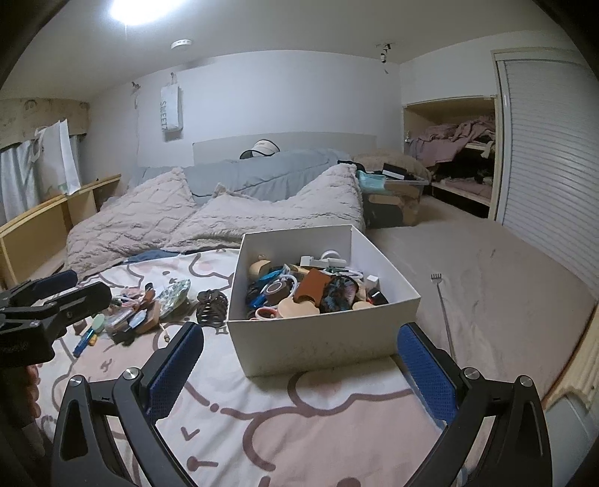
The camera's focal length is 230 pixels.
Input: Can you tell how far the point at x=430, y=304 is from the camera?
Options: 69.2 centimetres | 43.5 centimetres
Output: 43.5 centimetres
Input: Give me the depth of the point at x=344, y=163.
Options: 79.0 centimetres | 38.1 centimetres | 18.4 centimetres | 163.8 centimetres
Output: 79.0 centimetres
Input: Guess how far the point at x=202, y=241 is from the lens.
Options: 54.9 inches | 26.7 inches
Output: 26.7 inches
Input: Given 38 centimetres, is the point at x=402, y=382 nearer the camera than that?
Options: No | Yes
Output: Yes
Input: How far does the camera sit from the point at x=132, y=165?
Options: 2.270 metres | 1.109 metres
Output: 1.109 metres
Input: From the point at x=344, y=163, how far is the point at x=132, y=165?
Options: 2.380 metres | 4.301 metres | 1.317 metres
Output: 1.317 metres
